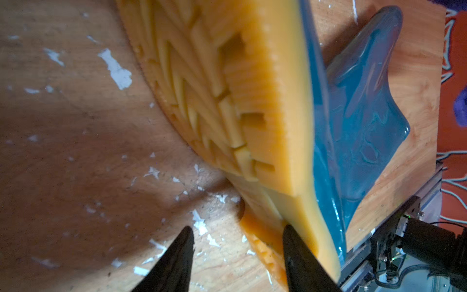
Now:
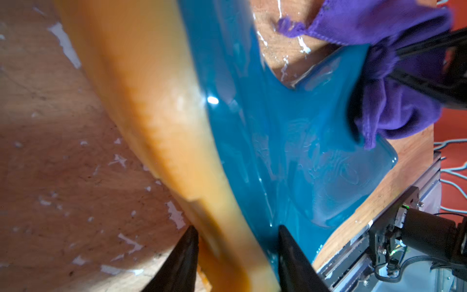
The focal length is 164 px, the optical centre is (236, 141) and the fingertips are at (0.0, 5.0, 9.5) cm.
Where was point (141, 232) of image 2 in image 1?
[169, 237]
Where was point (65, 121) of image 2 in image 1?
[109, 137]
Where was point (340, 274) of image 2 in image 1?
[342, 279]
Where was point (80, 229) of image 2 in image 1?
[118, 235]
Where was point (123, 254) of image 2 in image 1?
[153, 257]
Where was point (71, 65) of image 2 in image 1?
[116, 87]
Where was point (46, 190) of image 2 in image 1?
[91, 200]
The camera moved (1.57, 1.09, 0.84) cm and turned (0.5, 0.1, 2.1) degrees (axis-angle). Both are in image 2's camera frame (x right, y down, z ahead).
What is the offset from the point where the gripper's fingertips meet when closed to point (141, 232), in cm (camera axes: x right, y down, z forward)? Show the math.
In image 1: (169, 237)
Lens distortion: small
Corrected for the turn = (169, 237) rotated by (-0.5, -0.1, -2.1) degrees = (172, 241)
Parallax in x = 172 − 141 = 31 px
Pixels from centre = 172 − 236 = -64 px
Depth = (focal length × move right − pixels from centre × move ahead) / parallax = (164 × 1.57 − (-64) × 0.84) / 31 = (257.48 − (-53.76)) / 31 = 311.24 / 31 = 10.0 cm
Right of the camera ≈ -5.8 cm
Down from the camera ≈ 5.2 cm
Offset = (right, down, depth) − fingertips = (-5.8, 5.2, 10.0) − (0.0, 5.0, 9.5) = (-5.8, 0.2, 0.5) cm
Would closing now pinch that exact spot? no
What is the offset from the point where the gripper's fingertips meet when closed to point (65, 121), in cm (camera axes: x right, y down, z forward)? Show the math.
In image 1: (109, 137)
Lens distortion: small
Corrected for the turn = (109, 137) rotated by (-0.5, -0.1, -2.1) degrees = (109, 143)
Parallax in x = 109 − 65 = 44 px
Pixels from centre = 109 − 236 = -127 px
Depth = (focal length × move right − pixels from centre × move ahead) / parallax = (164 × 1.57 − (-127) × 0.84) / 44 = (257.48 − (-106.68)) / 44 = 364.16 / 44 = 8.3 cm
Right of the camera = (x − centre x) × depth / focal length = (65 − 236) × 8.3 / 164 = -8.7 cm
Down from the camera = (y − centre y) × depth / focal length = (121 − 141) × 8.3 / 164 = -1.0 cm
Offset = (right, down, depth) − fingertips = (-8.7, -1.0, 8.3) − (0.0, 5.0, 9.5) = (-8.7, -6.0, -1.2) cm
Would closing now pinch that exact spot? no
